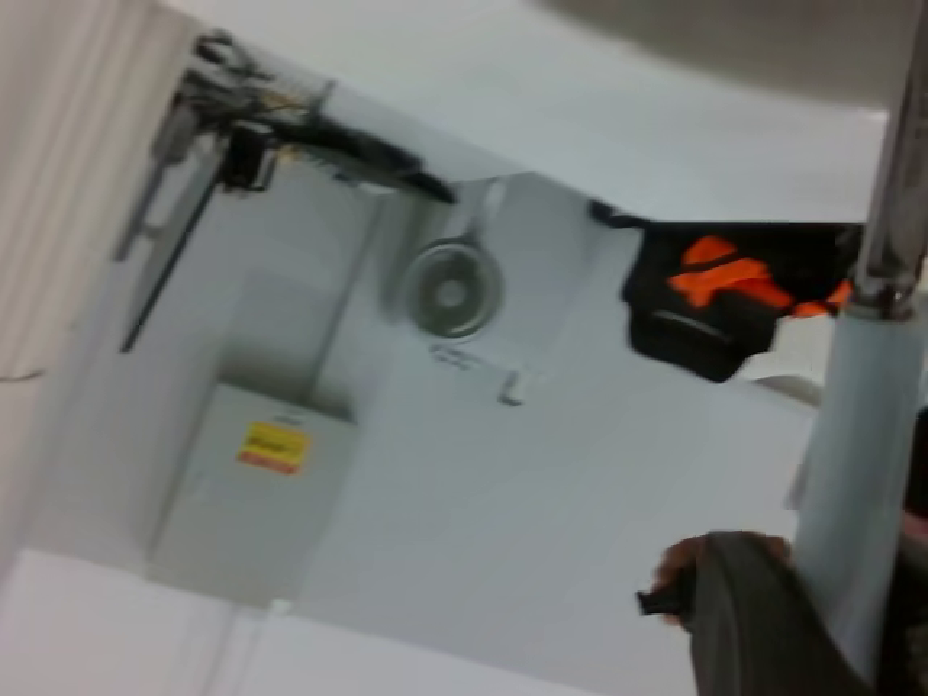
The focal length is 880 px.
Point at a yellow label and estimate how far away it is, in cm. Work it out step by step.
Location: (276, 448)
Edge pixels: (245, 439), (305, 456)
Apparent span = sqrt((305 - 245)^2 + (456 - 439)^2) = 62 px
Real span ≈ 17.1 cm
Depth = focal length * real span / apparent span = 880 * 17.1 / 62 = 242.7 cm
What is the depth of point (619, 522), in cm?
272.5
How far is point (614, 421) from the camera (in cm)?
267.3
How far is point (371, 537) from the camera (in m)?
2.572
